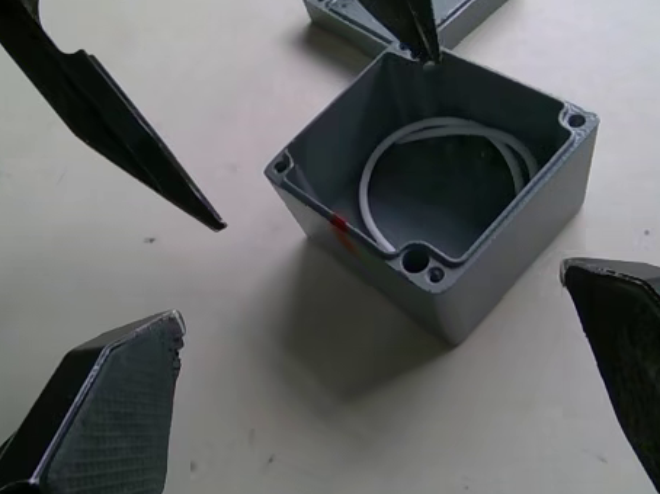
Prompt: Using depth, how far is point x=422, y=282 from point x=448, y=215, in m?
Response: 0.063m

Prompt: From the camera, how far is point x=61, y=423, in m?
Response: 0.066m

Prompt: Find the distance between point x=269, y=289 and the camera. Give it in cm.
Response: 21.4cm

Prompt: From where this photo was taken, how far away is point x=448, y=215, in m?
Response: 0.209m

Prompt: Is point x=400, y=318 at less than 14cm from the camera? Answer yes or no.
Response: no

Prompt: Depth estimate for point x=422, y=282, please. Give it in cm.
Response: 15.3cm

